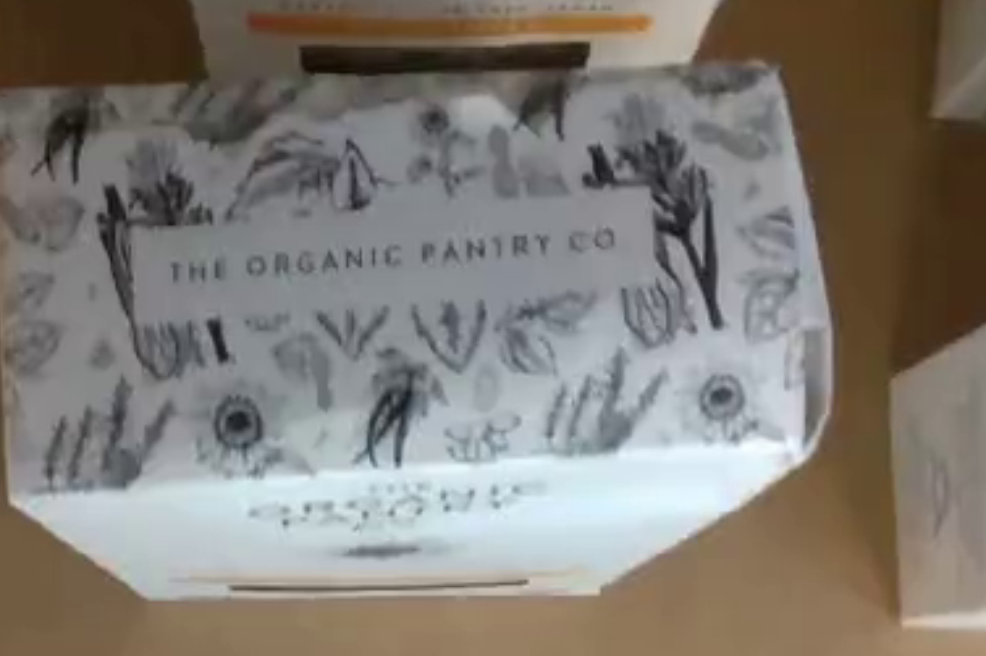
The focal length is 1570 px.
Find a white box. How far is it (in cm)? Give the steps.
Location: (457, 334)
Endpoints: (3, 350), (826, 324)
Size in the image = √((826 − 3)² + (350 − 324)²) = 823 px
Physical size ≈ 12.2 cm
Depth = focal length × physical size / size in the image = 1570 × 12.2 / 823 = 23.3 cm
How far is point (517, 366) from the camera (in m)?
0.232
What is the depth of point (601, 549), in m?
0.325
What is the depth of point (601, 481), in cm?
24.9
